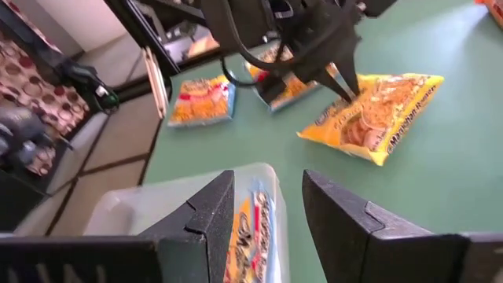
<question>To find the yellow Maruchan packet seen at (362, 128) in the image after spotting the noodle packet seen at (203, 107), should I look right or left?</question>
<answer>right</answer>
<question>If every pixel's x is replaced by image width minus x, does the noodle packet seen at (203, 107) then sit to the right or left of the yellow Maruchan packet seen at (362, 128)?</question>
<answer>right</answer>
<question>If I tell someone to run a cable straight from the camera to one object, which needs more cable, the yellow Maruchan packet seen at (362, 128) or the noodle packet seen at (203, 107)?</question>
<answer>the noodle packet</answer>
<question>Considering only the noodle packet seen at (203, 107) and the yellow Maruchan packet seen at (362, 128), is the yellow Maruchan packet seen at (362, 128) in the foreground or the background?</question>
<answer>the foreground</answer>
